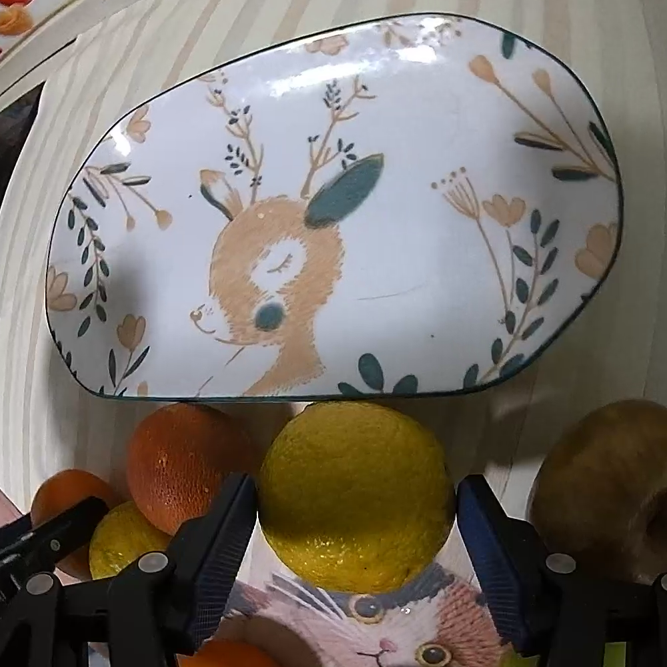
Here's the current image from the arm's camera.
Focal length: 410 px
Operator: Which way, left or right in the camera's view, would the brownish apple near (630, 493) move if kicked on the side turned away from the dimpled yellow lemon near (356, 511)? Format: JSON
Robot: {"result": "left"}
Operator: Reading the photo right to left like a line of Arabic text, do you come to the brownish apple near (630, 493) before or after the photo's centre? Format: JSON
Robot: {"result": "before"}
